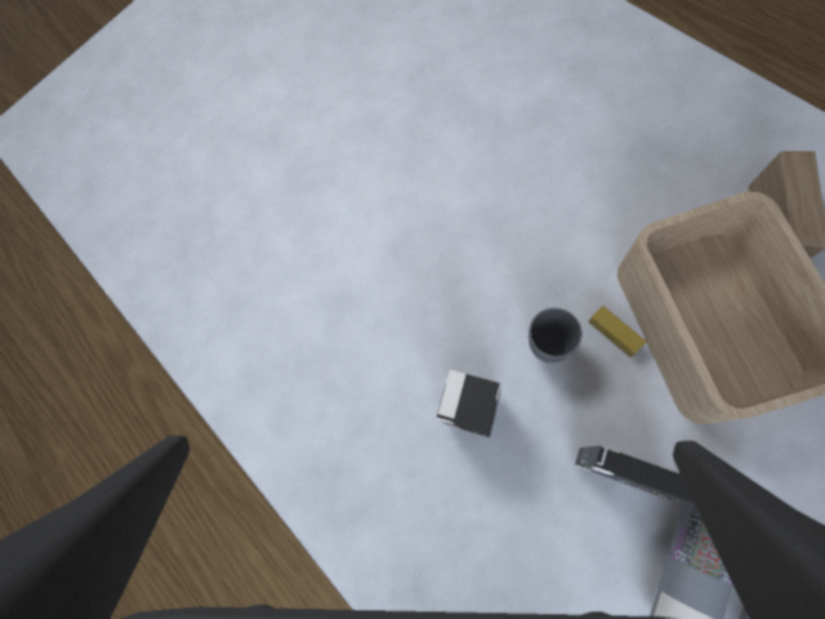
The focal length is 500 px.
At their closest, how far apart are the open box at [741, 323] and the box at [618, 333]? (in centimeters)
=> 0.7
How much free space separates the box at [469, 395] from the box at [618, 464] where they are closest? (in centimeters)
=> 9.0
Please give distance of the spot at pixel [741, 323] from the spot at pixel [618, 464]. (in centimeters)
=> 24.1
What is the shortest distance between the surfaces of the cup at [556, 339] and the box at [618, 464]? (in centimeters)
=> 8.5
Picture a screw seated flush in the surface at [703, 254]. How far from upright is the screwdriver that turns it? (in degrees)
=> 0
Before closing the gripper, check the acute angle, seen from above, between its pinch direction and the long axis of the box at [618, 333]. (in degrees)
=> 46
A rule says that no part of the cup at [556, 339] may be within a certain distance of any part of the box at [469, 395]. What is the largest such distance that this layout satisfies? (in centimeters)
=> 5.2
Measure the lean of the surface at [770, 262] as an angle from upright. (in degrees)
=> 0
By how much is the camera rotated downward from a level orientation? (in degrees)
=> 71
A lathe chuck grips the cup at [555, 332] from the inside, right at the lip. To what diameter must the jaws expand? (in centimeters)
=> 4.8
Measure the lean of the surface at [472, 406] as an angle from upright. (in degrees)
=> 90
